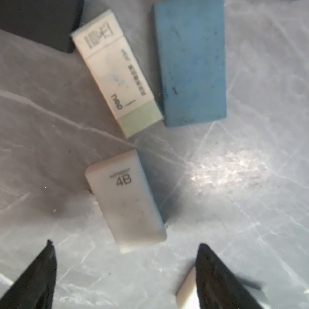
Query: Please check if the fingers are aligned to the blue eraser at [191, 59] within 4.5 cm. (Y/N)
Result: N
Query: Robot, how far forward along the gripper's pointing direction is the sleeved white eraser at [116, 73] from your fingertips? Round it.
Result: Still 2 cm.
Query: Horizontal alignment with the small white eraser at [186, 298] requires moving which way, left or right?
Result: That's right.
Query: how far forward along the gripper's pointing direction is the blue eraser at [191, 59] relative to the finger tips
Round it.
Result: Something like 2 cm.
